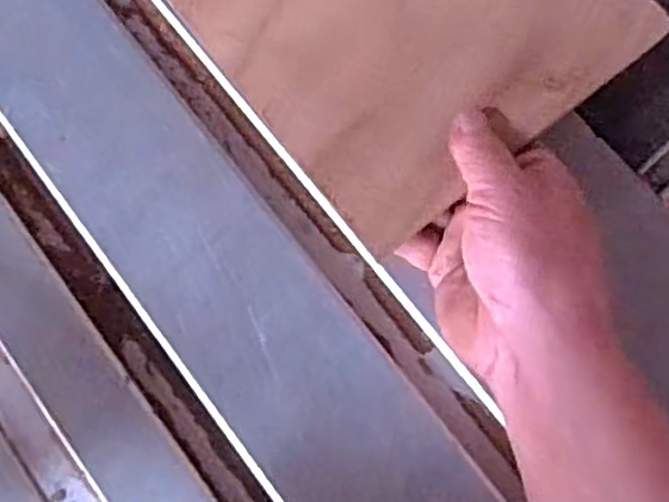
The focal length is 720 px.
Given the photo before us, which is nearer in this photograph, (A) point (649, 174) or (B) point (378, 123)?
(B) point (378, 123)

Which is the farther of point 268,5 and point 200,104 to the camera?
point 200,104

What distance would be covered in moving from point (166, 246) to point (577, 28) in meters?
0.240

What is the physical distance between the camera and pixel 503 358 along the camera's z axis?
1.033ft

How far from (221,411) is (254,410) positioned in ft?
0.055

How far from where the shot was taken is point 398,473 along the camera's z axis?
0.376 metres

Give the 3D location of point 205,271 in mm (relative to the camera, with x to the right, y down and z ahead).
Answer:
(-68, 9, 384)

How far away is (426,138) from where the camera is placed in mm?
353

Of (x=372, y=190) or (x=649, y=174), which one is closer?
(x=372, y=190)

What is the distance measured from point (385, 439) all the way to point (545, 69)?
7.84 inches

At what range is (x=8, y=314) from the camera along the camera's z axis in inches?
14.98

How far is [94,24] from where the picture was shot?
39.6 centimetres

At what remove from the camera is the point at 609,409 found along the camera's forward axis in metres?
0.294

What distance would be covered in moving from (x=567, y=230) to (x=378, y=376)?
0.125 metres

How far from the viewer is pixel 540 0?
360mm

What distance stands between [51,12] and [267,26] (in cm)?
13.6

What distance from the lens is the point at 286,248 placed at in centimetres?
38.9

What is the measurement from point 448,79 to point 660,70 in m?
0.133

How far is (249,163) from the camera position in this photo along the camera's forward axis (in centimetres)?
39.8

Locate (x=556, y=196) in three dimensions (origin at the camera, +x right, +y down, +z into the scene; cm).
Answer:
(9.5, -2.5, 31.6)

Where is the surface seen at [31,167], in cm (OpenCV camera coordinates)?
(-16.8, -4.7, 39.1)
